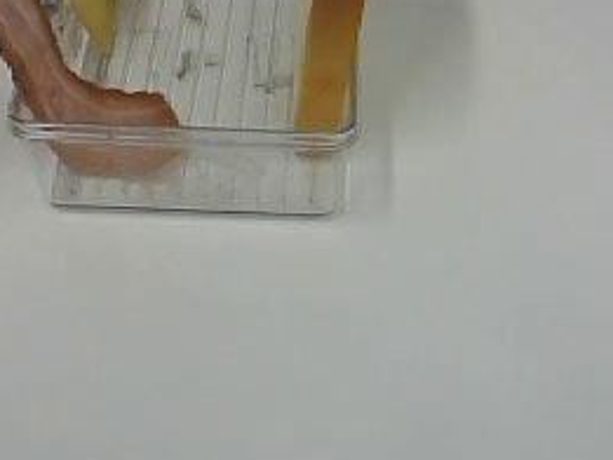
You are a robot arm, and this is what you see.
**Question:** What's the z-distance of point (334, 45) from the camera (centimeters)?
**Answer:** 45.2 cm.

**Question:** Point (97, 149) is how far from the camera (centimeters)?
**Answer:** 45.4 cm.

**Question:** Tell me the distance between the camera and point (264, 458). (Unit: centimeters)
**Answer:** 39.9 cm.

**Question:** Looking at this photo, what's the depth of point (266, 442) (centimeters)?
**Answer:** 40.3 cm.

**Question:** Does point (41, 144) fall at a range of less than 91 cm from the camera? Return a boolean.
**Answer:** True

**Question:** Give me the depth of point (508, 425). (Unit: centimeters)
**Answer:** 40.9 cm.

**Question:** How distant is point (264, 458) from point (266, 442) (centimeters)?
**Answer:** 0.7 cm.

